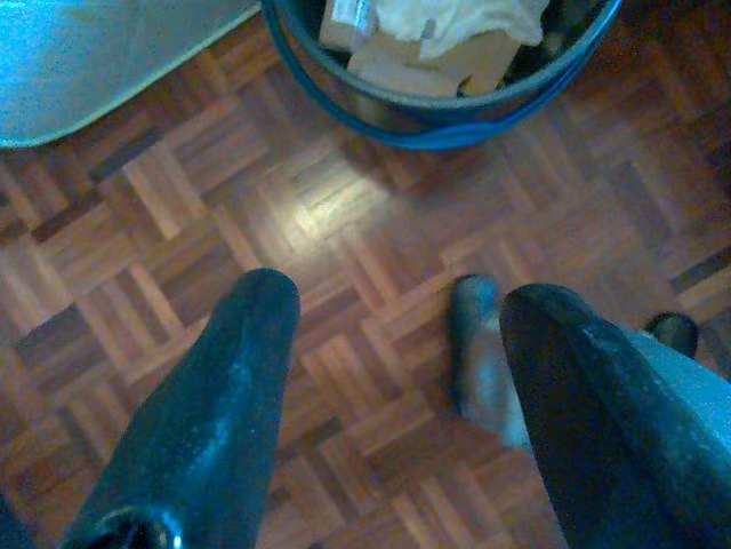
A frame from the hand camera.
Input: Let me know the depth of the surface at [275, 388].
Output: ~3.0 inches
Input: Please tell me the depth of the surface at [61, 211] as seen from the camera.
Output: ~25.7 inches
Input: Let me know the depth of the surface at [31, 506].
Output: ~27.4 inches
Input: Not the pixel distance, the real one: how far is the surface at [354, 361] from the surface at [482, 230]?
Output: ~9.8 inches
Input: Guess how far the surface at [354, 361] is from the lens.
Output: ~25.2 inches
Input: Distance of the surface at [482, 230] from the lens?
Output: ~24.2 inches
